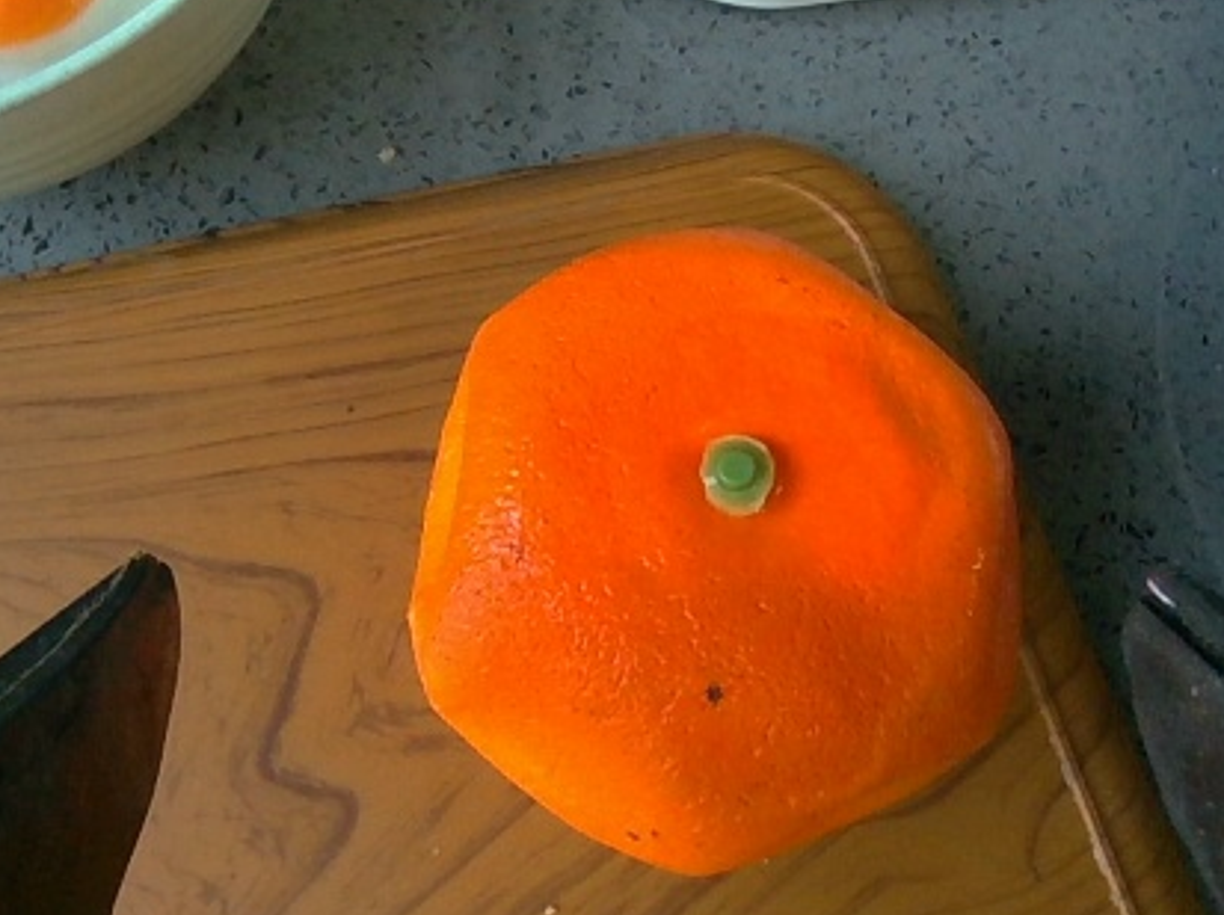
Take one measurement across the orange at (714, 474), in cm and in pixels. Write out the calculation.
True span ≈ 6.8 cm
Edges: (714, 232), (714, 872)
Span in the image = 872 − 232 = 640 px
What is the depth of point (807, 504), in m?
0.118
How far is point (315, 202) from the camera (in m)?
0.206
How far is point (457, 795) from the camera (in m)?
0.159
